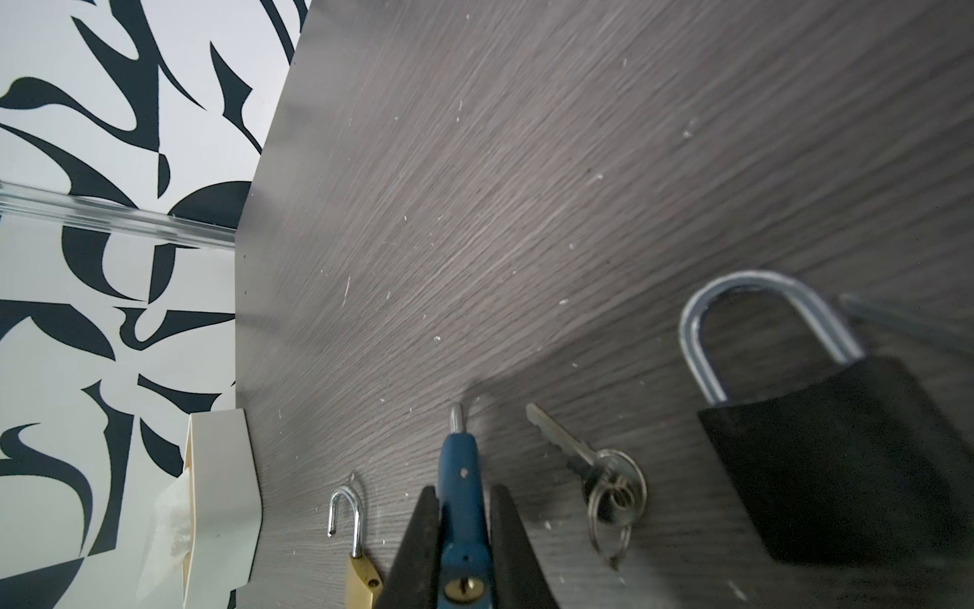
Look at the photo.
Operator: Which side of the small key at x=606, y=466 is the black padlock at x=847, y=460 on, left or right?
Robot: right
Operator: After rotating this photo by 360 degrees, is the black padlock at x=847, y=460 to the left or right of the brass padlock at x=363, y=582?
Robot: right
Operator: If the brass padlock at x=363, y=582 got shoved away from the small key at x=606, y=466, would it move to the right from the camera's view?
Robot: no
